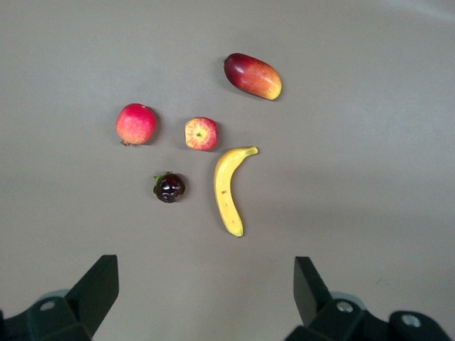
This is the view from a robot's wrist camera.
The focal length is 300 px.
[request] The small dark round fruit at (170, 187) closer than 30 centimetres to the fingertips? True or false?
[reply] False
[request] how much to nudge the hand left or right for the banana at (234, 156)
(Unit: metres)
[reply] Best guess: 0.030 metres right.
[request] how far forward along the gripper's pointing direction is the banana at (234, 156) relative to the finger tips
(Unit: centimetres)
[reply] Estimated 43.8 centimetres.
